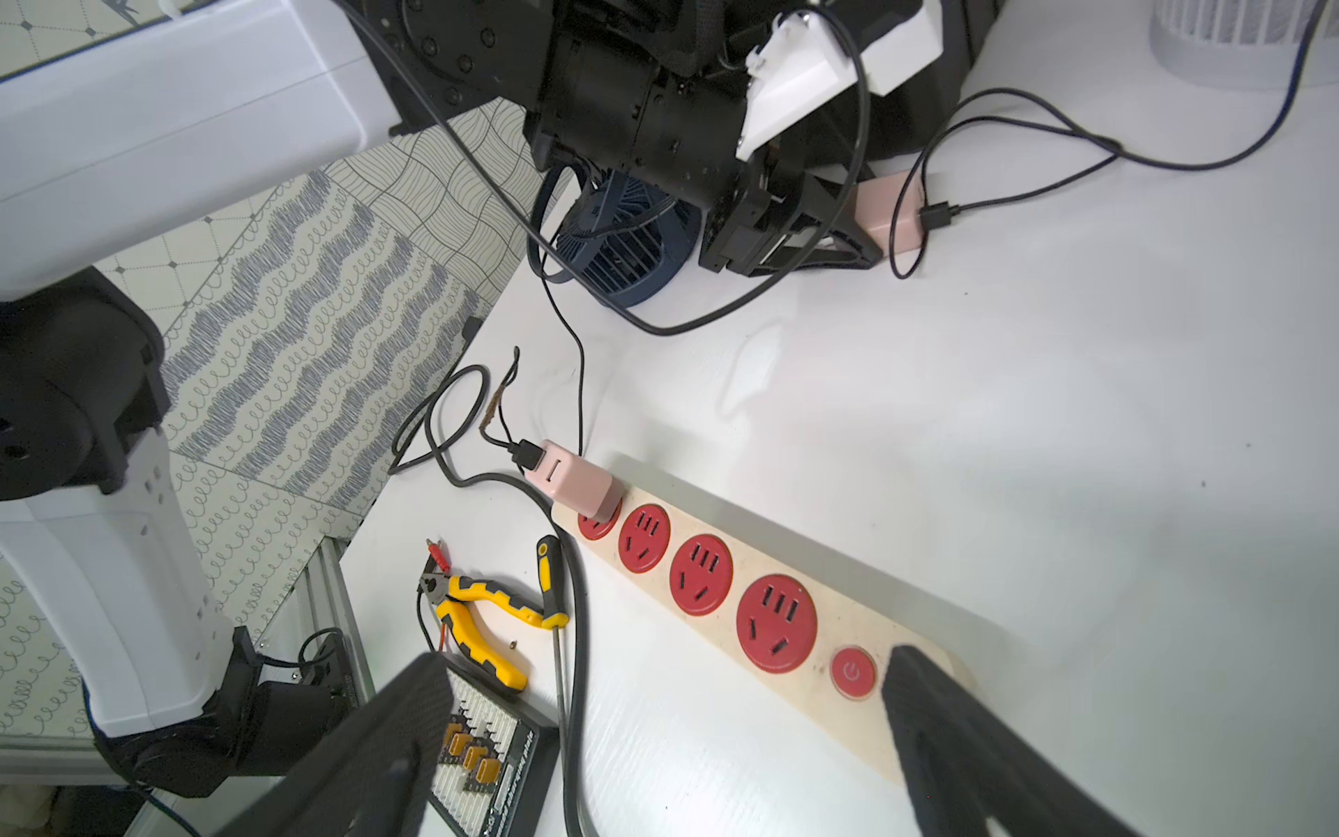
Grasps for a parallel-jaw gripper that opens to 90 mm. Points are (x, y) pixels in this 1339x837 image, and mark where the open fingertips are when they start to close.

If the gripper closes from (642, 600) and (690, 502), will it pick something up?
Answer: Yes

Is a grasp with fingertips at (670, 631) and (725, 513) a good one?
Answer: Yes

